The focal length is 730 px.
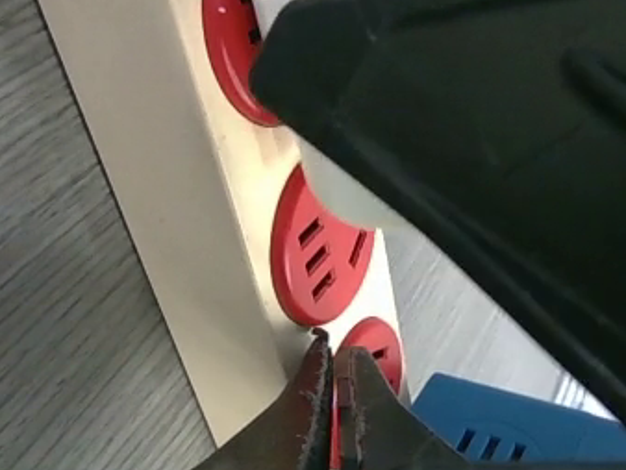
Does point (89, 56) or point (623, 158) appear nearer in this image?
point (623, 158)

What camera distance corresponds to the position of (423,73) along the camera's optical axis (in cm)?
7.8

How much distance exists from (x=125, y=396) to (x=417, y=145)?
0.093 meters

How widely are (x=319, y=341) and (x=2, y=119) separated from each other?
0.221ft

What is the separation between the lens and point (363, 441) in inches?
3.55

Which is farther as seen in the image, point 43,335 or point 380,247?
point 380,247

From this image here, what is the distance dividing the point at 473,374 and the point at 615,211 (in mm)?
271

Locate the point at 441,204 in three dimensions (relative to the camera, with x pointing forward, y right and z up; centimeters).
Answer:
(8.1, 1.5, 0.3)

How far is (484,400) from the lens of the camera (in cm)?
18.4

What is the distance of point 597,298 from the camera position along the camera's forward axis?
7.7cm

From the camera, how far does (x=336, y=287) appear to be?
0.483ft

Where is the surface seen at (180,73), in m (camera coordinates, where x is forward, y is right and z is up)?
(0.112, -0.020, 0.024)

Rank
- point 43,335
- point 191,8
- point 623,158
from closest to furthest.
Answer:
point 623,158 → point 191,8 → point 43,335

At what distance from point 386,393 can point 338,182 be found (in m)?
0.033

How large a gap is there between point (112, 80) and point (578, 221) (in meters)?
0.078

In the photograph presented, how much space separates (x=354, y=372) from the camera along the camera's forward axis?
0.404 ft

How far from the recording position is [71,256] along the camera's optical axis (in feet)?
0.432

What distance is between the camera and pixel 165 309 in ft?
0.491

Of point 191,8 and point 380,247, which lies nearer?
point 191,8

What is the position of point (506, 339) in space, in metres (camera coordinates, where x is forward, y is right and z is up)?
(0.373, 0.101, -0.055)

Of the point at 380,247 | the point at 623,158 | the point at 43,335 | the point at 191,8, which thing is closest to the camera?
the point at 623,158

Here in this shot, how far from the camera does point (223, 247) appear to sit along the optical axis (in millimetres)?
129

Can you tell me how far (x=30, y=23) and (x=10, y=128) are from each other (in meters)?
0.017
